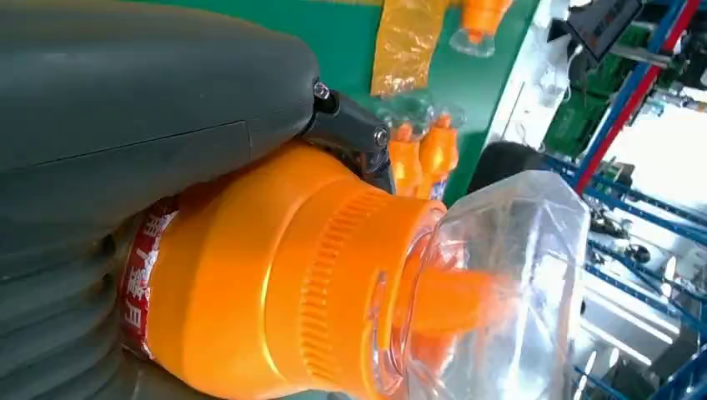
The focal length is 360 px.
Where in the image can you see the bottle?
[276,292]

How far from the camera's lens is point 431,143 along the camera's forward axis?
49.6 centimetres
